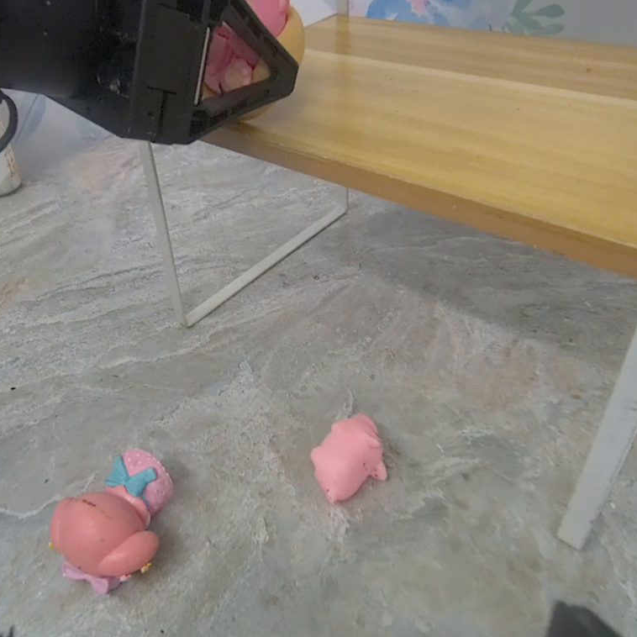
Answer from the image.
From where this photo was taken, how far away is the toy at x=348, y=456?
A: 29.9 centimetres
B: 15.7 centimetres
C: 8.2 centimetres
D: 4.3 centimetres
A
Width of the toy at x=348, y=456 please.
A: 3.8 centimetres
B: 5.6 centimetres
A
